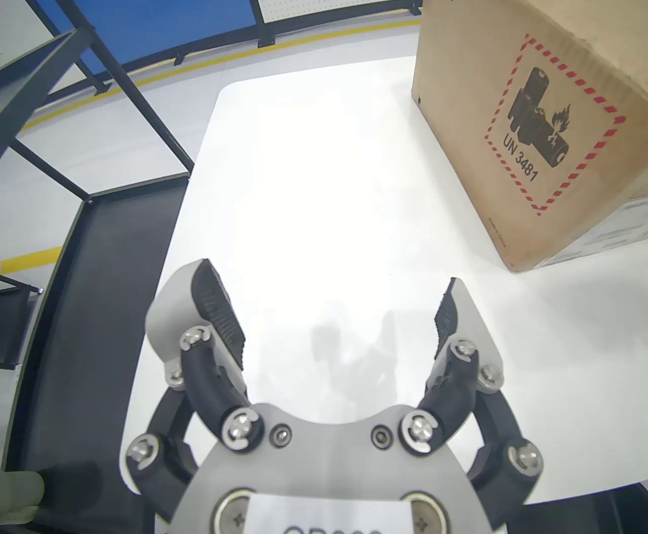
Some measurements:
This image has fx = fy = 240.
Query: What's the depth to the point at (365, 2) (cm)?
Result: Roughly 164.1 centimeters from the viewpoint.
Query: How far does the black shelf @ (76, 313) lie from the point of view of this shot (cm)?
Result: The camera is 52.5 centimeters from the black shelf @ (76, 313).
Query: Depth to the point at (524, 328), please. (in cm)
Result: 20.5 centimeters.
Query: Depth difference? the point at (250, 142) vs. the point at (474, 41). (in cm)
Result: Approximately 16.9 centimeters.
Query: Compute the norm of the vector from the black shelf @ (76, 313) to the point at (474, 41). (in cm)
Result: Close to 84.3 centimeters.
Query: closest to cam between the point at (173, 247) and the point at (277, 45)?
Result: The closer one is the point at (173, 247).
